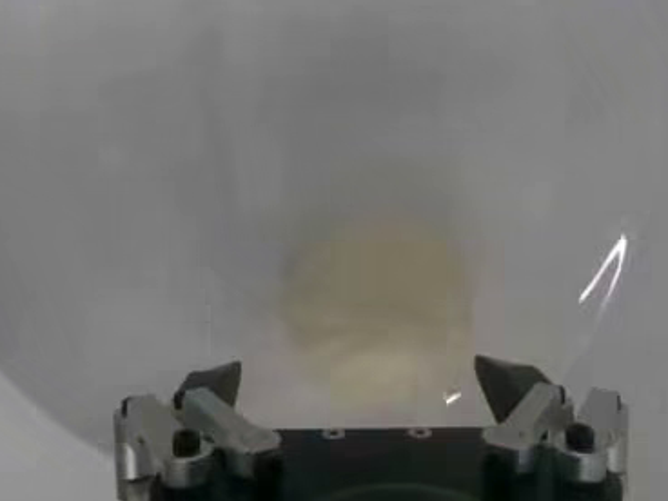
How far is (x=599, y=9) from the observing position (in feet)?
0.921

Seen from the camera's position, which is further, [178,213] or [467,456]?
[178,213]

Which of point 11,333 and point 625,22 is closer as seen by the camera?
point 11,333

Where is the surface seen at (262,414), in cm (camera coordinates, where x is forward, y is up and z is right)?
(25.8, -7.0, -3.1)

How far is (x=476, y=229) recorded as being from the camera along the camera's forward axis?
0.280 meters

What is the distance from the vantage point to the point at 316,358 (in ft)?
0.861

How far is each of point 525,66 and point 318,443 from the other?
0.667 feet

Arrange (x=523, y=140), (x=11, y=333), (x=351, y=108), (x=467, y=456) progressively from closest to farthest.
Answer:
(x=467, y=456) < (x=11, y=333) < (x=351, y=108) < (x=523, y=140)

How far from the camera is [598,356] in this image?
0.313 metres

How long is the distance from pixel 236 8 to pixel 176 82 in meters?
0.038

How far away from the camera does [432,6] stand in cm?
26.0

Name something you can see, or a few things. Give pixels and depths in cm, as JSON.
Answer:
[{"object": "bun", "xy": [376, 307], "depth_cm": 26.8}]

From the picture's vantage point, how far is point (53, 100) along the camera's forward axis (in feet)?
0.712

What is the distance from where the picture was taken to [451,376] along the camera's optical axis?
284mm

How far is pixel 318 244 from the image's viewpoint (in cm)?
25.7

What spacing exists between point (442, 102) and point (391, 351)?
11.4 cm

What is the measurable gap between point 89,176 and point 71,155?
0.010m

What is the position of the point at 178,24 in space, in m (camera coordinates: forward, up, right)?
(0.229, 0.087, -0.060)
